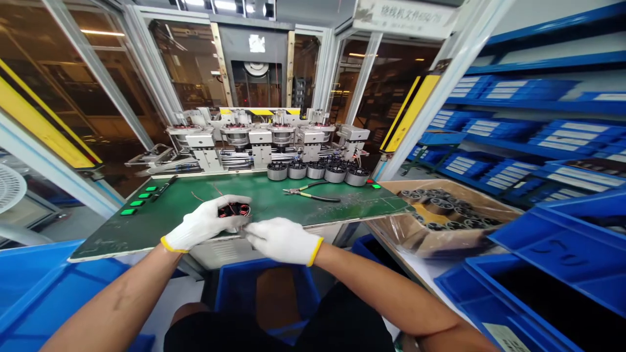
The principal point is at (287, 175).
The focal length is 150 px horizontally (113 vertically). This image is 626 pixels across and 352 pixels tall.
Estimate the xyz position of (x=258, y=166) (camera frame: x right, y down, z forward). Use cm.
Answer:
(-9.4, -4.0, 50.1)

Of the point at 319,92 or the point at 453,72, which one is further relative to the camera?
the point at 319,92

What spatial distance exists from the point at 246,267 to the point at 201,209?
0.83 meters

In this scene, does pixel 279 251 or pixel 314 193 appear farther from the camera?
pixel 314 193

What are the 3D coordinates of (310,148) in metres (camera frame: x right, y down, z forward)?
(0.074, -0.112, 0.479)

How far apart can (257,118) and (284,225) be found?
2.063ft

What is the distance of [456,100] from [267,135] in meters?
2.89

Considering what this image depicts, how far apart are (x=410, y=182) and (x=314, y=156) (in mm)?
434

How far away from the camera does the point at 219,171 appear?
1.644ft

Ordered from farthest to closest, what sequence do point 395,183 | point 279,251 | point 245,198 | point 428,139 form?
point 428,139 > point 395,183 > point 245,198 > point 279,251

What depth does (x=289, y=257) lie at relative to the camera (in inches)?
8.78

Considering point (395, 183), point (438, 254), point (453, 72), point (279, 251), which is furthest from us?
point (395, 183)

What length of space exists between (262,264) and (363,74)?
133.3cm

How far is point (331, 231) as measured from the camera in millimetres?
824

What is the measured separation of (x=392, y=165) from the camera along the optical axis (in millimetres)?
534

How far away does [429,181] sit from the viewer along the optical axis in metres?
0.61

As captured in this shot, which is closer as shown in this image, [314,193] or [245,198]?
[245,198]

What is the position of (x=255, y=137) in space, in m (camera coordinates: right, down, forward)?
(-0.086, -0.137, 0.418)

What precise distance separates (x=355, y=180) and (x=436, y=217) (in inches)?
15.34

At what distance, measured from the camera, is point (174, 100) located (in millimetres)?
844

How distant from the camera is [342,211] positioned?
37.5 cm

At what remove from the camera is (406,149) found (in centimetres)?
49.5

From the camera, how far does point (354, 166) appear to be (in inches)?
19.51
